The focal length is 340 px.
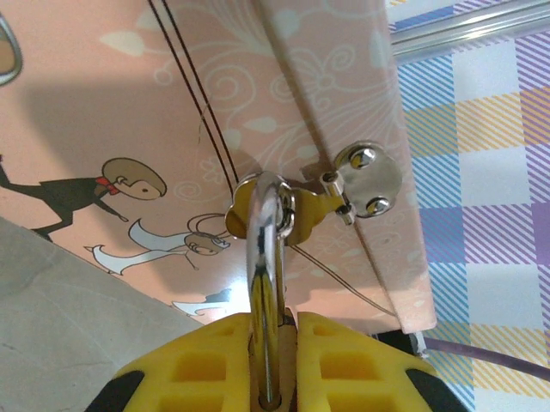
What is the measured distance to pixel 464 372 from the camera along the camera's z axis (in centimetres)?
48.8

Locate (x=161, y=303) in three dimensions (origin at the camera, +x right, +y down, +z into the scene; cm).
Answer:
(-6.0, 5.3, 18.6)

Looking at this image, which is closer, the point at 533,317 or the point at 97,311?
the point at 97,311

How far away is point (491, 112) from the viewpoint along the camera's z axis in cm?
52.9

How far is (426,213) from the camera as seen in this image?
1.803ft

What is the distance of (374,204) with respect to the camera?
8.5 centimetres

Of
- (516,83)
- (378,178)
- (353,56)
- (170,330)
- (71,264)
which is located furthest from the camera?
(516,83)

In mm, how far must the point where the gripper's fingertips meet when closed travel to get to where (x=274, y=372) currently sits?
23

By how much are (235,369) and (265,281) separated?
1.8cm

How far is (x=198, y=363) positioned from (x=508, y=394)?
1.857 feet

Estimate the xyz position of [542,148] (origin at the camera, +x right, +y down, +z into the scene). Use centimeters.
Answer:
(39.9, -8.5, 48.9)

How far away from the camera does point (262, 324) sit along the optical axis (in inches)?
2.66

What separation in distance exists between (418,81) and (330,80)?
2.033 ft

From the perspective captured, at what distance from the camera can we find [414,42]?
1.905ft

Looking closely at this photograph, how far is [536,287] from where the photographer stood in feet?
1.526

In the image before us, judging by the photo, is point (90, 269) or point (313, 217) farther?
point (90, 269)

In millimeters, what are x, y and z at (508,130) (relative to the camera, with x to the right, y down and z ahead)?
(367, -119, 514)

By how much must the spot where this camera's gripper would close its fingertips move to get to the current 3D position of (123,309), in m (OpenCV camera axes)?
(-0.073, 0.015, 0.071)

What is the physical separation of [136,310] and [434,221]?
49.9 centimetres

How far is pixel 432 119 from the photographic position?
56.9 cm

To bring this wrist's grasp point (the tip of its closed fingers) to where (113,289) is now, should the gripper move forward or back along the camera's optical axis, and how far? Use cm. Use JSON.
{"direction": "forward", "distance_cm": 6.7}

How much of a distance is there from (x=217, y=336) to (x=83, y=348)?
102 millimetres

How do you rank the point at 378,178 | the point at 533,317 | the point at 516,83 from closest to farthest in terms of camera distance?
the point at 378,178, the point at 533,317, the point at 516,83

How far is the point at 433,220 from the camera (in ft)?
1.781

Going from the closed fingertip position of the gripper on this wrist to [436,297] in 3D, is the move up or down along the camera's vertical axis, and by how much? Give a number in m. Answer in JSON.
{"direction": "down", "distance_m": 0.106}

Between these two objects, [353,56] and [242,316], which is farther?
[242,316]

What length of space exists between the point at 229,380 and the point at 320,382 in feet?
0.054
